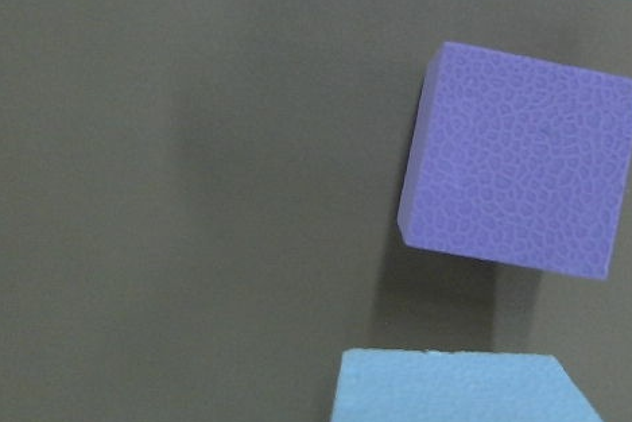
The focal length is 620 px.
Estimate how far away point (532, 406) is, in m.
0.136
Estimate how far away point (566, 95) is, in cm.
18.0
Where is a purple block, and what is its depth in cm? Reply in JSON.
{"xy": [522, 147], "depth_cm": 17.9}
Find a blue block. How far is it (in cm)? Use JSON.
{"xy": [421, 417], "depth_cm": 13.0}
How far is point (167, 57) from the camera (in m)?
0.231
